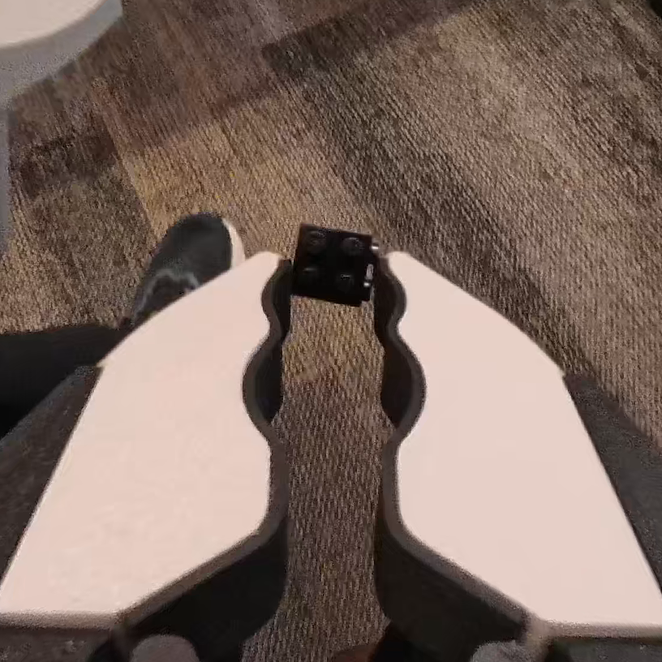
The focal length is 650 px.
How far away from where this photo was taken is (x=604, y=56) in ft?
2.99

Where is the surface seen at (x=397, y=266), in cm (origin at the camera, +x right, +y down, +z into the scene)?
(1.3, -1.3, 12.0)

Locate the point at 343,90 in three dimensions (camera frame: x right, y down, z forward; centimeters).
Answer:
(1.9, -35.2, 92.6)

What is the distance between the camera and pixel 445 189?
85.4 cm

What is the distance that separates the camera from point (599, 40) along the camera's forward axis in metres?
0.92

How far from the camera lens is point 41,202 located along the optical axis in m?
0.90

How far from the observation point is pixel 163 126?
92.6cm

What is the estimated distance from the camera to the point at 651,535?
73 mm

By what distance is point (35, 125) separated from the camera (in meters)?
0.94

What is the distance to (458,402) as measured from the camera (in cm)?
9.0

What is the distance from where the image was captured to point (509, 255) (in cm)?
81.3
